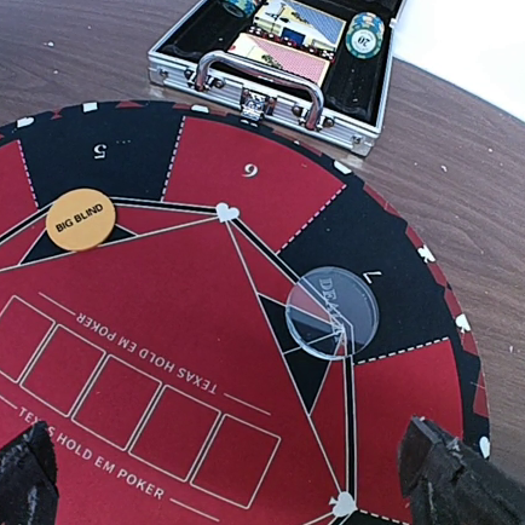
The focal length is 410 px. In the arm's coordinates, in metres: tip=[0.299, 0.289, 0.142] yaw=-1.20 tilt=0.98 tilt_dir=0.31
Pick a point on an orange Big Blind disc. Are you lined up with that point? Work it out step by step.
Orange Big Blind disc: at (81, 220)
Going straight down, the gripper lands at: (209, 461)
Offset right in the image: about -0.087 m
Offset up in the image: about 0.146 m
Image right, in the arm's axes = (cos(yaw), sin(yaw)) = (cos(-1.20), sin(-1.20)) = (0.362, -0.932)
Image up, in the arm's axes = (-sin(yaw), cos(yaw)) = (0.932, 0.362)
Move = offset right * image right + offset up * image up = -0.087 * (0.362, -0.932) + 0.146 * (0.932, 0.362) = (0.105, 0.134) m
Goal = tip + move = (0.299, 0.289) + (0.105, 0.134) = (0.404, 0.423) m
Length of the move = sqrt(0.105^2 + 0.134^2) = 0.170 m
Lined up (within 0.02 m)? 0.170 >= 0.02, so no
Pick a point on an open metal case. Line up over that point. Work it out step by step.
Open metal case: at (267, 79)
Going straight down, the gripper lands at: (209, 461)
Offset right in the image: about 0.040 m
Offset up in the image: about 0.257 m
Image right, in the arm's axes = (cos(yaw), sin(yaw)) = (cos(-1.20), sin(-1.20)) = (0.362, -0.932)
Image up, in the arm's axes = (-sin(yaw), cos(yaw)) = (0.932, 0.362)
Move = offset right * image right + offset up * image up = 0.040 * (0.362, -0.932) + 0.257 * (0.932, 0.362) = (0.254, 0.056) m
Goal = tip + move = (0.299, 0.289) + (0.254, 0.056) = (0.553, 0.345) m
Length of the move = sqrt(0.254^2 + 0.056^2) = 0.260 m
Lined up before the move (within 0.02 m)? 0.260 >= 0.02, so no
